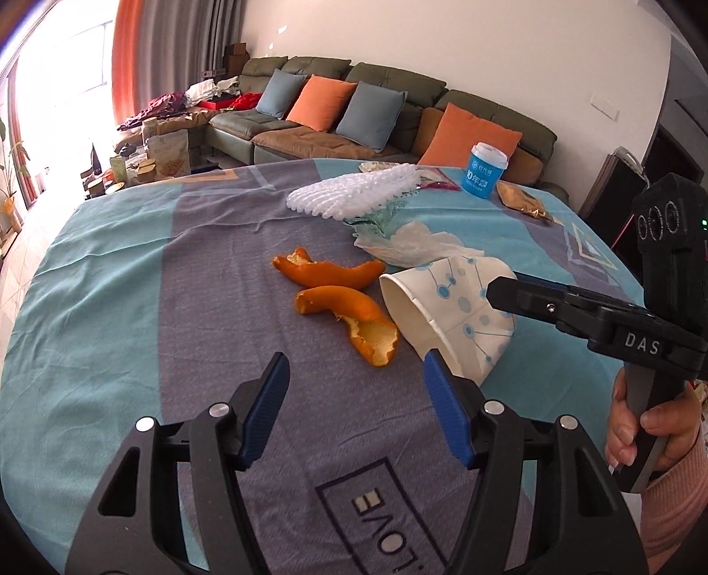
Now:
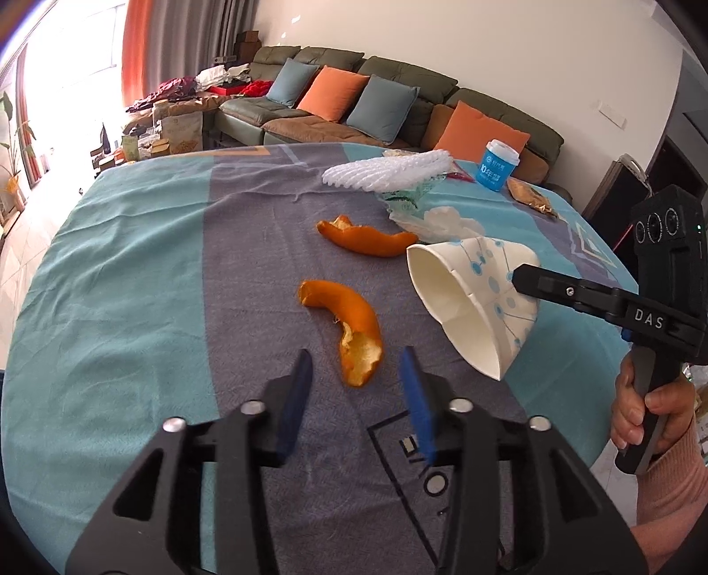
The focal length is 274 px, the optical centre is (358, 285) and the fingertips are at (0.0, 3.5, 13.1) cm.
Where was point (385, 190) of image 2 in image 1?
[342, 217]
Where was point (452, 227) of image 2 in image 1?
[424, 244]
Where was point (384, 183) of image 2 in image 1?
[337, 210]
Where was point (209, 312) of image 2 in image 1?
[162, 362]
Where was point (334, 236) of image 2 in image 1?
[290, 273]
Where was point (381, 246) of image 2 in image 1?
[341, 281]
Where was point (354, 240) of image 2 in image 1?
[310, 277]
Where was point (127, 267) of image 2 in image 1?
[93, 311]
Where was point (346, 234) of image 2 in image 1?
[302, 271]
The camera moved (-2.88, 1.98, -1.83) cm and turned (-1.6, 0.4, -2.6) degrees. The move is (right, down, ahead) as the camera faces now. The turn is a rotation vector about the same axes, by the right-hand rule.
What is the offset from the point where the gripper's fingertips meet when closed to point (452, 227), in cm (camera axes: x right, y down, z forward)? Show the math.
In image 1: (424, 244)
Lens distortion: too large to triangulate
Depth ≈ 20.9 cm
Right of the camera ≈ 7.6 cm
Down from the camera ≈ -4.7 cm
Offset = (right, down, depth) − fingertips = (7.6, -4.7, 20.9) − (0.0, 3.5, 13.1) = (7.6, -8.2, 7.8) cm
Between the fingers? no
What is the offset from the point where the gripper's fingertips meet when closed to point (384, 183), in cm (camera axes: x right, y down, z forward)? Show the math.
In image 1: (337, 210)
Lens distortion: small
Corrected for the turn = (337, 210) rotated by (1.6, -0.4, 2.6) degrees = (339, 201)
Disparity in x = 339 − 384 = -45 px
Pixels from centre = 339 − 358 = -19 px
Depth = (focal length × move right − pixels from centre × move ahead) / disparity = (274 × (-2.88) − (-19) × (-1.83)) / (-45) = (-789.12 − 34.77) / (-45) = -823.89 / (-45) = 18.3 cm
Right of the camera ≈ 1.8 cm
Down from the camera ≈ -7.2 cm
Offset = (right, down, depth) − fingertips = (1.8, -7.2, 18.3) − (0.0, 3.5, 13.1) = (1.8, -10.7, 5.2) cm
Between the fingers? no
